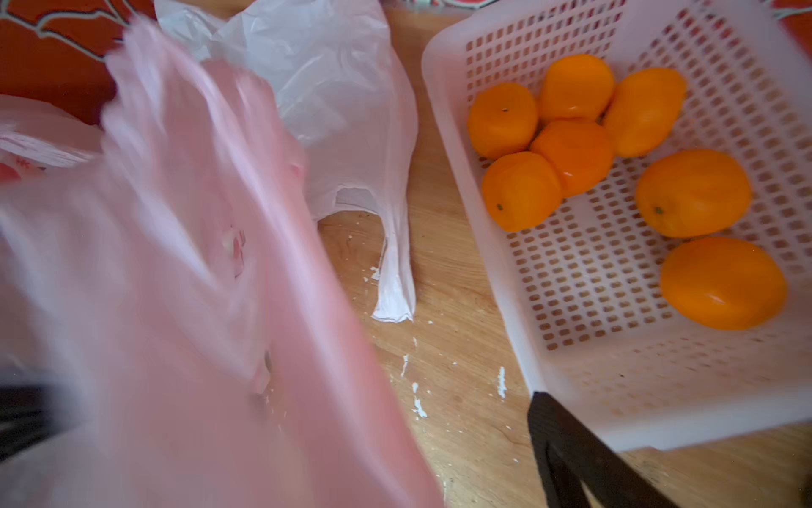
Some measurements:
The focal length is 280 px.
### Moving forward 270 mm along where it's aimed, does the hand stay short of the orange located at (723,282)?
no

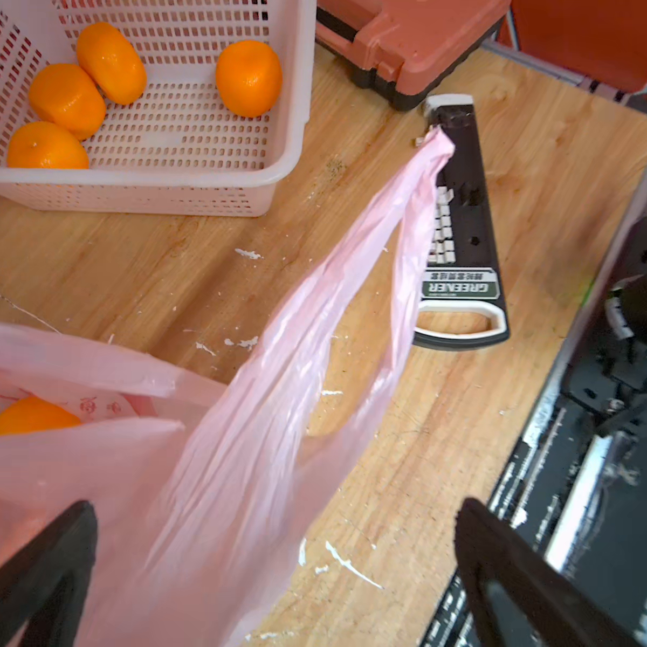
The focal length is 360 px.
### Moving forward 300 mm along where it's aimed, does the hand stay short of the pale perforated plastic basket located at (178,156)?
yes

